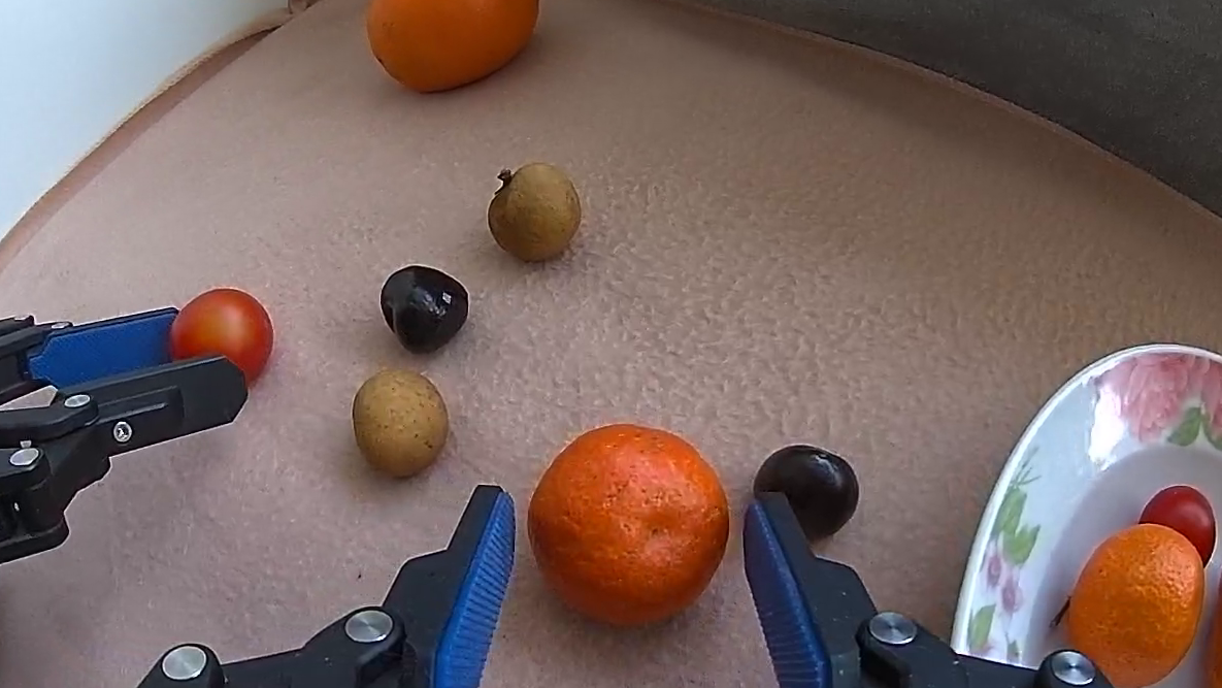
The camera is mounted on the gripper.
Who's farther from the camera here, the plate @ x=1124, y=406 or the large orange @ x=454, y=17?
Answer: the large orange
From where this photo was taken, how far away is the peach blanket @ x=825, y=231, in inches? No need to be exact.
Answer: 8 in
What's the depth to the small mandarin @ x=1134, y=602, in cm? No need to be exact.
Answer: 9 cm
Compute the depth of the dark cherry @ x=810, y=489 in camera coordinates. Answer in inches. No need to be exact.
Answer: 5 in
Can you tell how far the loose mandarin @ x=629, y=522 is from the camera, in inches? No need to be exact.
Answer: 4 in
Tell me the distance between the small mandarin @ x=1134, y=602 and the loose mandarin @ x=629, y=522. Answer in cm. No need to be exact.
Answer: 11 cm
